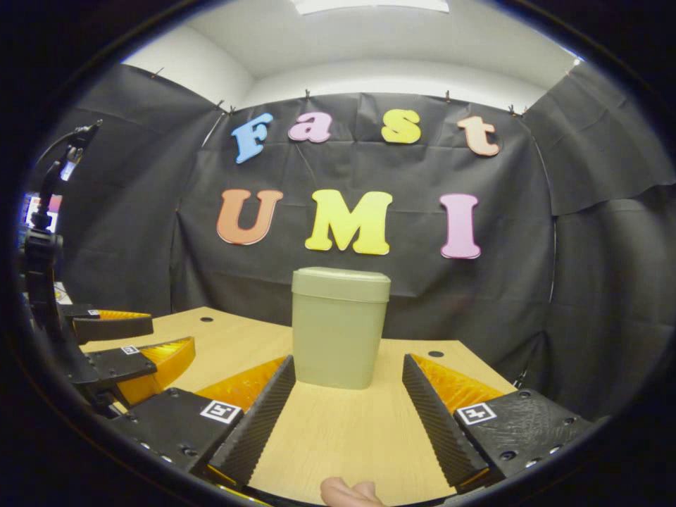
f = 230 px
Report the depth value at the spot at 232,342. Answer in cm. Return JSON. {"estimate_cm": 61.7}
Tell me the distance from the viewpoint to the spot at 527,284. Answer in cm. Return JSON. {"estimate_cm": 68.1}
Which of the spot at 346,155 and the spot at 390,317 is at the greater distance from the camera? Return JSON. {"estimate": "spot at 346,155"}
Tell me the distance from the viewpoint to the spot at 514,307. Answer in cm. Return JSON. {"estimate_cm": 69.3}
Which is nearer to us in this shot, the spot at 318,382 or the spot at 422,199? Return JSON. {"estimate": "spot at 318,382"}
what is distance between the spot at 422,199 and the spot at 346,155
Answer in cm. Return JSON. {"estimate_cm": 42.9}
